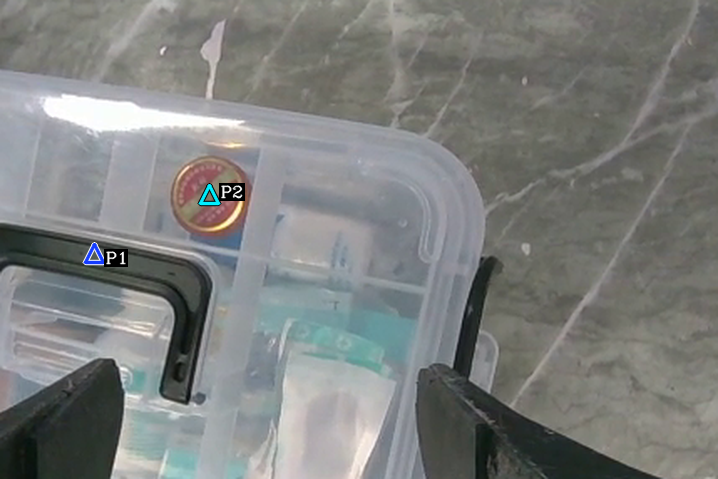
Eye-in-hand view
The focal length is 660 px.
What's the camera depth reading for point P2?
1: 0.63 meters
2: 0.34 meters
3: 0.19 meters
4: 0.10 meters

3

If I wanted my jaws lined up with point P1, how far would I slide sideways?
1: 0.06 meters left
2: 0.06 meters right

1

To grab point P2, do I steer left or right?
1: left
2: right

1

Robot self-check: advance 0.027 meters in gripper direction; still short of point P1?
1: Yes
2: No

1

